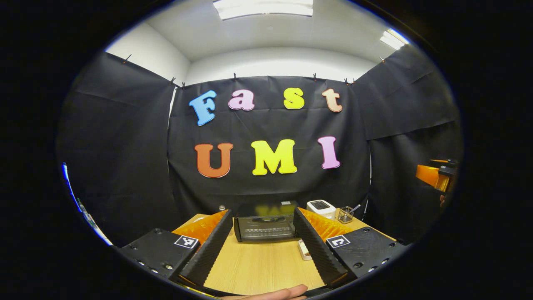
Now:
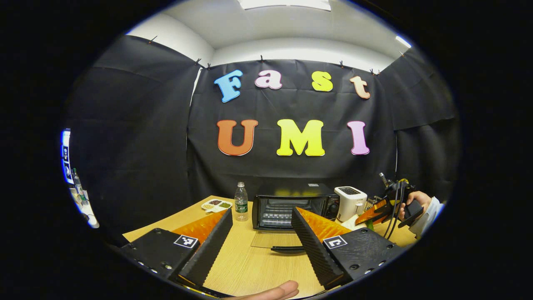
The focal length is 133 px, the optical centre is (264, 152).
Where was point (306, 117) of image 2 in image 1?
[278, 136]
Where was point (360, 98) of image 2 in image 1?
[332, 112]
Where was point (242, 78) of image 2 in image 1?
[216, 100]
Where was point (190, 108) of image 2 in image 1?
[168, 132]
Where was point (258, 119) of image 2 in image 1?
[233, 142]
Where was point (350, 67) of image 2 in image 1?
[324, 79]
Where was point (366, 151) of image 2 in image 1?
[337, 164]
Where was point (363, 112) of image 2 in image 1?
[335, 126]
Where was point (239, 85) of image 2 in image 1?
[213, 107]
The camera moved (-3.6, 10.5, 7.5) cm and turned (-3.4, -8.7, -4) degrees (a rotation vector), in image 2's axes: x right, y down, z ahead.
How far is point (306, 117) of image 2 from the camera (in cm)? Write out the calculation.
Match in image 1: (278, 136)
Lens distortion: too large to triangulate
Estimated depth ≈ 87.4 cm
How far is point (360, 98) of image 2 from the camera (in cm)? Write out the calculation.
Match in image 1: (332, 112)
Lens distortion: too large to triangulate
Estimated depth ≈ 80.5 cm
